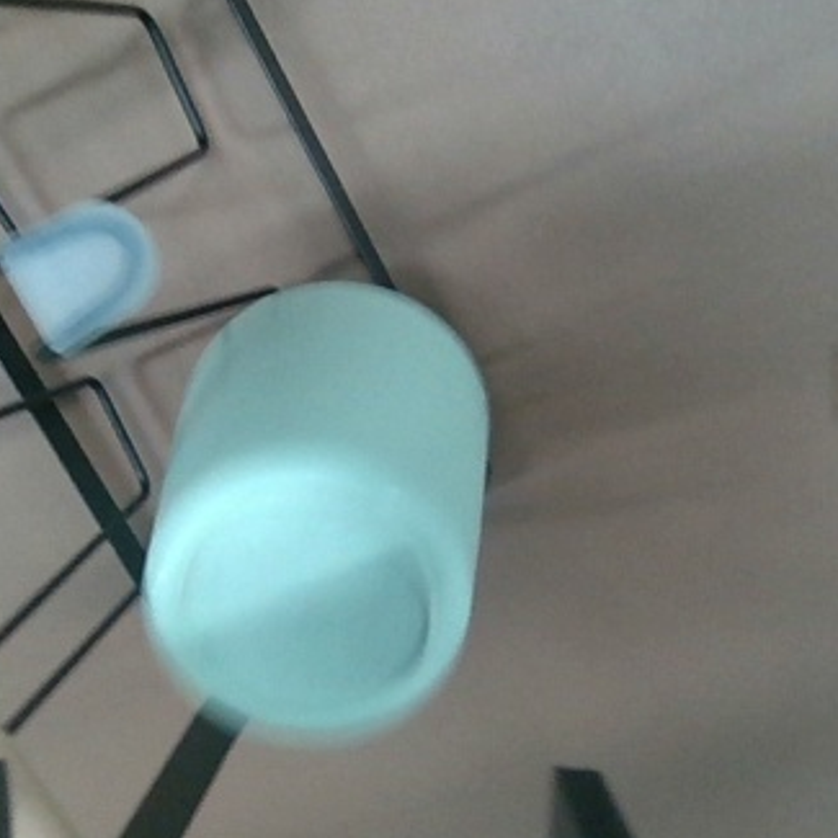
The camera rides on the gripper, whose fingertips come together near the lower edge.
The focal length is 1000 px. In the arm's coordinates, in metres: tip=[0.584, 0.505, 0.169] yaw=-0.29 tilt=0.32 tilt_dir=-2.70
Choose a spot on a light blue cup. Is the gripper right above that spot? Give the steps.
Light blue cup: at (315, 532)
Going straight down, the gripper lands at: (320, 726)
Offset right in the image ≈ 0.001 m
Offset up in the image ≈ 0.039 m
Image right, in the arm's axes = (cos(yaw), sin(yaw)) = (cos(-0.29), sin(-0.29)) = (0.958, -0.286)
Image up, in the arm's axes = (-sin(yaw), cos(yaw)) = (0.286, 0.958)
Move = offset right * image right + offset up * image up = 0.001 * (0.958, -0.286) + 0.039 * (0.286, 0.958) = (0.012, 0.037) m
Goal = tip + move = (0.584, 0.505) + (0.012, 0.037) = (0.596, 0.542) m
Length of the move = sqrt(0.012^2 + 0.037^2) = 0.039 m
Lined up (within 0.02 m)? 0.039 >= 0.02, so no
